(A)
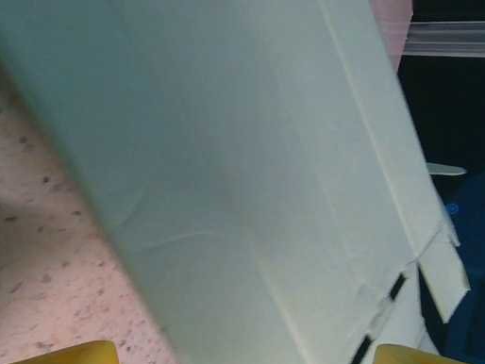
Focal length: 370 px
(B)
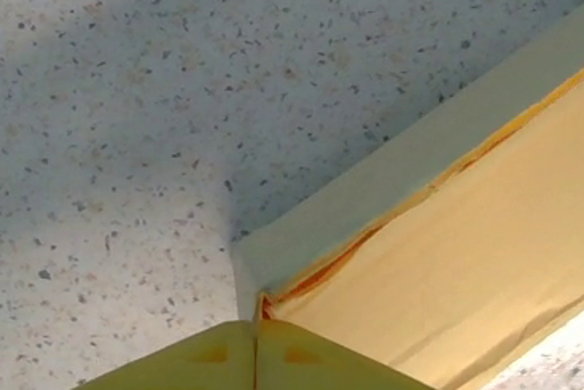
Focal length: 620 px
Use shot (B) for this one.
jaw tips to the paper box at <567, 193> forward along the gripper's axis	12.2 cm
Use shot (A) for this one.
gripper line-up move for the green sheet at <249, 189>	right: 0.1 cm, up: 3.0 cm
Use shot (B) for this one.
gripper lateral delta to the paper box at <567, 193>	right: 11.2 cm
